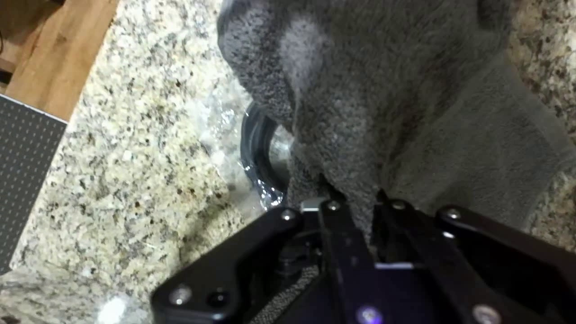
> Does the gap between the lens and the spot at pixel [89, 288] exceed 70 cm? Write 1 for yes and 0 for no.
0
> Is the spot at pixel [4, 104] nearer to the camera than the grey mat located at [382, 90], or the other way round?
grey mat located at [382, 90]
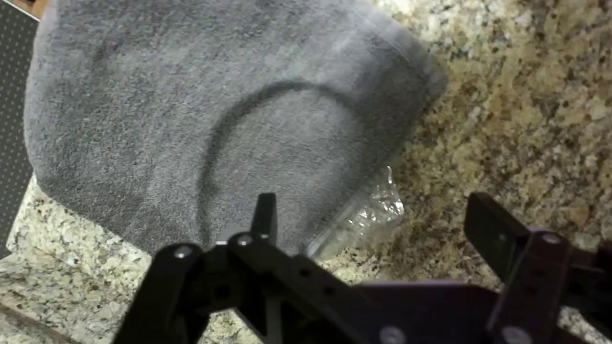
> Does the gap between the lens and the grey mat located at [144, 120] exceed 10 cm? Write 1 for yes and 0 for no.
1
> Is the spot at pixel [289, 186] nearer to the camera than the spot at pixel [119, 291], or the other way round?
spot at pixel [289, 186]
